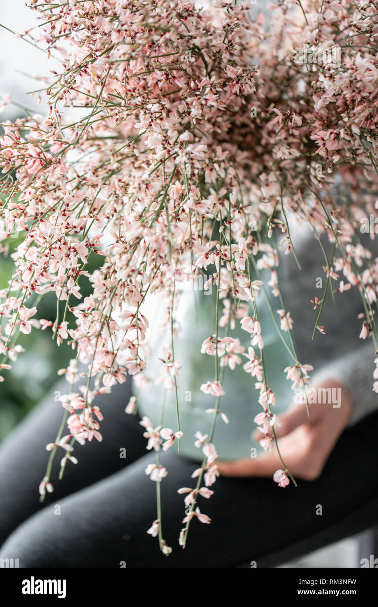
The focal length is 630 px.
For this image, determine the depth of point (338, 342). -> It's roughly 103.1cm from the lens.
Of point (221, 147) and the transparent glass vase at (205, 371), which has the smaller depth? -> Point (221, 147) is closest.
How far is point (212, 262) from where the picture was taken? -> Around 55.7cm.
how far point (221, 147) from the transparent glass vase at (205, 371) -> Somewhere around 27.2cm.
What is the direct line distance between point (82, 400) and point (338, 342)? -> Around 58.4cm.
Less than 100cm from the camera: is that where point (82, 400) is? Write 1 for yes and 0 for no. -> 1
